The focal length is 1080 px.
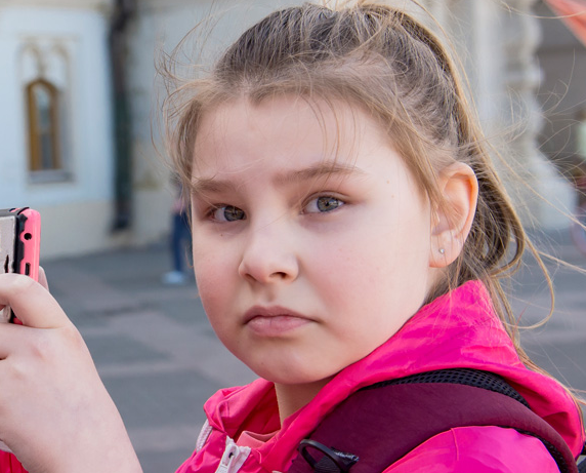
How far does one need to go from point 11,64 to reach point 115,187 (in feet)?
8.40

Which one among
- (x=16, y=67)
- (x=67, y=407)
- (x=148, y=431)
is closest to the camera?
(x=67, y=407)

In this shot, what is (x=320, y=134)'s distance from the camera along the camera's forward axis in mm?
1113

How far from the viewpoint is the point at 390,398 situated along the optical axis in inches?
42.6

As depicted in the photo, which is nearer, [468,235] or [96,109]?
[468,235]

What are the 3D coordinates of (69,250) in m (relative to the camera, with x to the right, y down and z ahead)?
(-3.29, 0.21, 15.75)

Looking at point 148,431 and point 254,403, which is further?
point 148,431

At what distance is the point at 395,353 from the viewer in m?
1.12

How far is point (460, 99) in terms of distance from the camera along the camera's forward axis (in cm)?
129

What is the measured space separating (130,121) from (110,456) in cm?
1578

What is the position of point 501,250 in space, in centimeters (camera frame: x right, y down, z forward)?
(27, 2, 142)

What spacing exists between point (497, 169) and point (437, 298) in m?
0.22

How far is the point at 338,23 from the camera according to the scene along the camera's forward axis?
1.22 meters

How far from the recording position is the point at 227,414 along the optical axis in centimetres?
141

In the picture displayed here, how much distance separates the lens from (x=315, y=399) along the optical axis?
3.74 ft

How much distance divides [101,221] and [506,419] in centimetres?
1559

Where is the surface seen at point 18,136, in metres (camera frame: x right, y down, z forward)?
(-3.84, -1.39, 14.97)

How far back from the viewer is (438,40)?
1.32 meters

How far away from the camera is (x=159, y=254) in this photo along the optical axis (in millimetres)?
15716

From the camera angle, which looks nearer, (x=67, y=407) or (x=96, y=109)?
(x=67, y=407)

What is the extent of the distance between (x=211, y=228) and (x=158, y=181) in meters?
15.2

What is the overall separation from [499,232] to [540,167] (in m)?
14.7

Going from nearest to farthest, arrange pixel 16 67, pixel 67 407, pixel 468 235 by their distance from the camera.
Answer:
pixel 67 407 → pixel 468 235 → pixel 16 67
